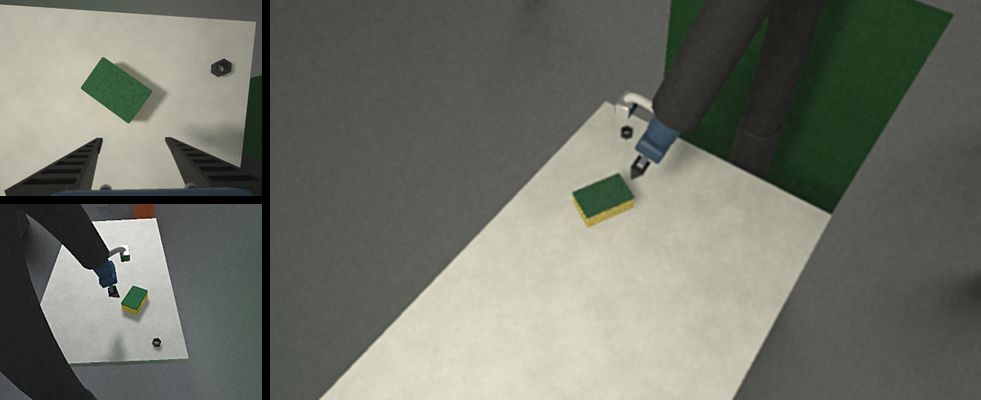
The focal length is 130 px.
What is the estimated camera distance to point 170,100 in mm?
239

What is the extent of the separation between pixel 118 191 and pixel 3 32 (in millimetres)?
383

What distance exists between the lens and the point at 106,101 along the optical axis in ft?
0.674

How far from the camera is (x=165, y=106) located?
238 millimetres

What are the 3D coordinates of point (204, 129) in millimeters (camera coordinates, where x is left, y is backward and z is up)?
(-130, -233, -57)

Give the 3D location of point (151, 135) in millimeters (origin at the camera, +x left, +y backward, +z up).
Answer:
(-37, -236, -70)

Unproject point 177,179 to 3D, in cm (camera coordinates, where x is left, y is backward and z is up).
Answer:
(-8.3, -22.8, -14.7)

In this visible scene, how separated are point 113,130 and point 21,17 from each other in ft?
0.985

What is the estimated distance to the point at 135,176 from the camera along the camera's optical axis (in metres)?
0.231

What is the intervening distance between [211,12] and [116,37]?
47.48 inches

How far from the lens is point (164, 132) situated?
235 millimetres

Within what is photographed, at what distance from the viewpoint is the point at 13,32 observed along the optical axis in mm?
262

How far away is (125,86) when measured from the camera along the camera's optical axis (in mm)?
206

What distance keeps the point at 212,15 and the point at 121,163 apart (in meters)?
1.330

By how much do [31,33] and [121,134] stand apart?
27.5 cm

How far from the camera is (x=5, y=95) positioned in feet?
0.832

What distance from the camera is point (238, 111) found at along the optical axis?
9.15 inches
